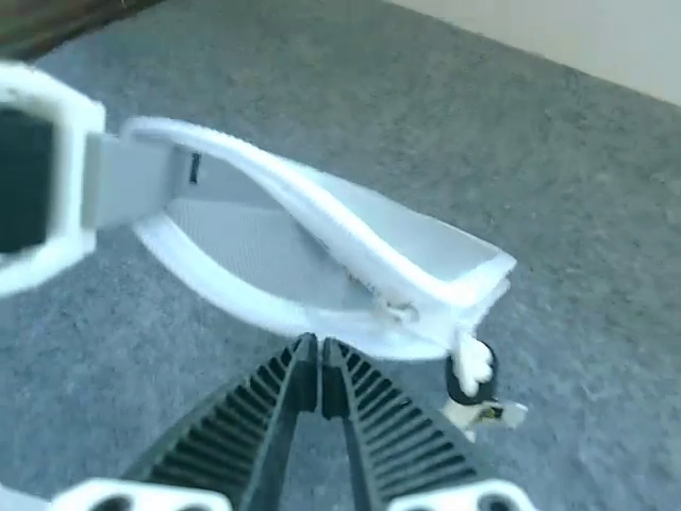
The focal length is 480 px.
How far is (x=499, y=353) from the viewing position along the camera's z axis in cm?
27.9

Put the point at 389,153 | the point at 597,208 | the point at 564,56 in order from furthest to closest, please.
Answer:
1. the point at 564,56
2. the point at 389,153
3. the point at 597,208

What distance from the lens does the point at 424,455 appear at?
0.283 feet

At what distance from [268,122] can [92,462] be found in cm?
29.2

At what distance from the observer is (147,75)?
1.601 feet

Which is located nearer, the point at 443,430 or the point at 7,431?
the point at 443,430

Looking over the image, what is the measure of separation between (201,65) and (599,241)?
407mm

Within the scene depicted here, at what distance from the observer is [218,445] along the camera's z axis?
88 mm

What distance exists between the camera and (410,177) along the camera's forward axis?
0.372 m

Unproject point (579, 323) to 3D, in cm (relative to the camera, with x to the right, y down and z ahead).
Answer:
(13.5, 4.0, 28.7)

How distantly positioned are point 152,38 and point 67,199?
1.645ft

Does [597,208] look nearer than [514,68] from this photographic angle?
Yes

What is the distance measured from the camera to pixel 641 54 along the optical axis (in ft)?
1.299

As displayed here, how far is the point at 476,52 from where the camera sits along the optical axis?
465 mm

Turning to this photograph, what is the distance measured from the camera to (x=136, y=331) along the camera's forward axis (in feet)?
1.003

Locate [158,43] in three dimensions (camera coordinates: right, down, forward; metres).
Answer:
(-0.213, -0.233, 0.527)

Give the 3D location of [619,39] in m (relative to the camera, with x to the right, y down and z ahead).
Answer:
(0.223, -0.180, 0.400)

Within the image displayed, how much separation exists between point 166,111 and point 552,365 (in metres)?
0.390

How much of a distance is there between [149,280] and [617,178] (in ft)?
1.126

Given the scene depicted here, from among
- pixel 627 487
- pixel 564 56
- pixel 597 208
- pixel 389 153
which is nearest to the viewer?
pixel 627 487

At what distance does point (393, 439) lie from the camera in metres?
0.091

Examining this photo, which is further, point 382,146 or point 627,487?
point 382,146

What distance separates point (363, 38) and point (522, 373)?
37.8 cm
